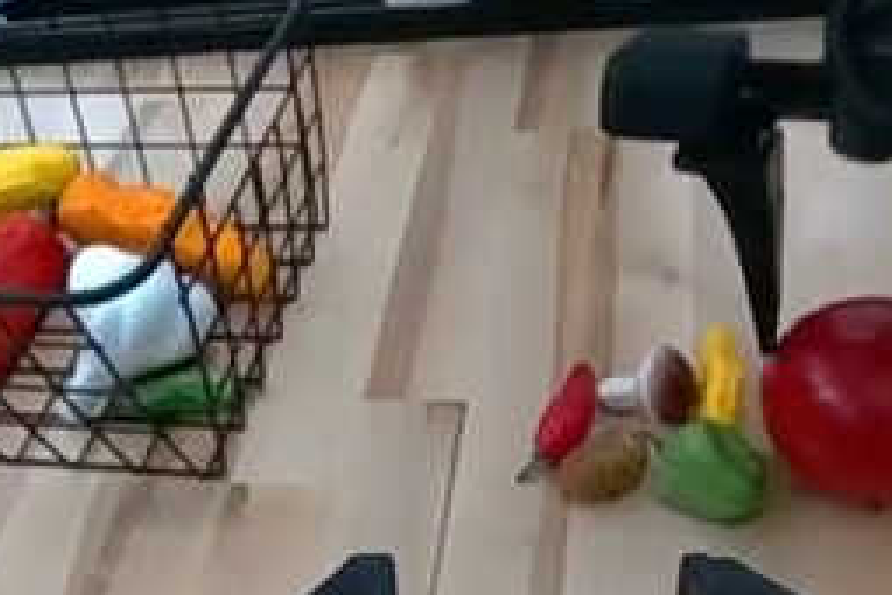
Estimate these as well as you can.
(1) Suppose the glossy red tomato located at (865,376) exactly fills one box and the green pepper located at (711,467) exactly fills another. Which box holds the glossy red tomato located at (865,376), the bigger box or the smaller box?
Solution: the bigger box
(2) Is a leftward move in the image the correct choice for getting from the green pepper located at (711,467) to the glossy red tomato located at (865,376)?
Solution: no
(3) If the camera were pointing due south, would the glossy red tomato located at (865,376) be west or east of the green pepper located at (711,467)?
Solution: west
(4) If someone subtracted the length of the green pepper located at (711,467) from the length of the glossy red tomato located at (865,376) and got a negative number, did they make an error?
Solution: yes
